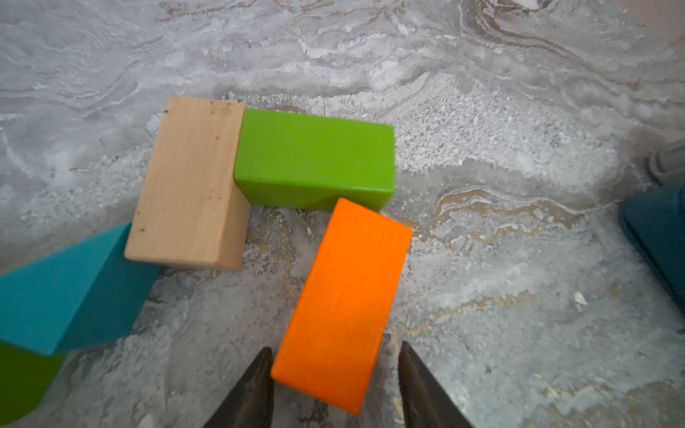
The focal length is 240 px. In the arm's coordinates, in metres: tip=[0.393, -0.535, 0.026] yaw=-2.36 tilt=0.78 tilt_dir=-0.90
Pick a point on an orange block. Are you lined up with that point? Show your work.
Orange block: pixel (326, 357)
Going straight down, the gripper lands at: (336, 354)
Offset right in the picture ≈ -0.006 m
Offset up in the picture ≈ 0.003 m
Picture right, in the arm's axes = (cos(yaw), sin(yaw)) = (cos(-2.36), sin(-2.36)) = (-0.710, -0.704)
Picture up, in the arm's axes = (-sin(yaw), cos(yaw)) = (0.704, -0.710)
Move = offset right × picture right + offset up × picture up = -0.006 × (-0.710, -0.704) + 0.003 × (0.704, -0.710) = (0.006, 0.002) m
Goal = tip + move = (0.393, -0.535) + (0.006, 0.002) = (0.399, -0.533) m
Distance to move = √(0.006² + 0.002²) = 0.006 m
Lined up (within 0.02 m)? 0.006 < 0.02, so yes
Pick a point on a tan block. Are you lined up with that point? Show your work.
Tan block: pixel (189, 229)
Going straight down, the gripper lands at: (336, 354)
Offset right in the picture ≈ -0.050 m
Offset up in the picture ≈ 0.040 m
Picture right, in the arm's axes = (cos(yaw), sin(yaw)) = (cos(-2.36), sin(-2.36)) = (-0.710, -0.704)
Picture up, in the arm's axes = (-sin(yaw), cos(yaw)) = (0.704, -0.710)
Move = offset right × picture right + offset up × picture up = -0.050 × (-0.710, -0.704) + 0.040 × (0.704, -0.710) = (0.064, 0.007) m
Goal = tip + move = (0.393, -0.535) + (0.064, 0.007) = (0.457, -0.528) m
Distance to move = √(0.064² + 0.007²) = 0.064 m
Lined up (within 0.02 m)? 0.064 ≥ 0.02, so no
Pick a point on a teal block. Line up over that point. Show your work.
Teal block: pixel (72, 299)
Going straight down, the gripper lands at: (336, 354)
Offset right in the picture ≈ -0.081 m
Offset up in the picture ≈ 0.019 m
Picture right, in the arm's axes = (cos(yaw), sin(yaw)) = (cos(-2.36), sin(-2.36)) = (-0.710, -0.704)
Picture up, in the arm's axes = (-sin(yaw), cos(yaw)) = (0.704, -0.710)
Move = offset right × picture right + offset up × picture up = -0.081 × (-0.710, -0.704) + 0.019 × (0.704, -0.710) = (0.071, 0.044) m
Goal = tip + move = (0.393, -0.535) + (0.071, 0.044) = (0.464, -0.491) m
Distance to move = √(0.071² + 0.044²) = 0.084 m
Lined up to begin with (within 0.02 m)? 0.084 ≥ 0.02, so no
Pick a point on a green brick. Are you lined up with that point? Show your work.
Green brick: pixel (308, 161)
Going straight down, the gripper lands at: (336, 354)
Offset right in the picture ≈ -0.013 m
Offset up in the picture ≈ 0.065 m
Picture right, in the arm's axes = (cos(yaw), sin(yaw)) = (cos(-2.36), sin(-2.36)) = (-0.710, -0.704)
Picture up, in the arm's axes = (-sin(yaw), cos(yaw)) = (0.704, -0.710)
Move = offset right × picture right + offset up × picture up = -0.013 × (-0.710, -0.704) + 0.065 × (0.704, -0.710) = (0.055, -0.037) m
Goal = tip + move = (0.393, -0.535) + (0.055, -0.037) = (0.448, -0.572) m
Distance to move = √(0.055² + (-0.037)²) = 0.066 m
Lined up (within 0.02 m)? 0.066 ≥ 0.02, so no
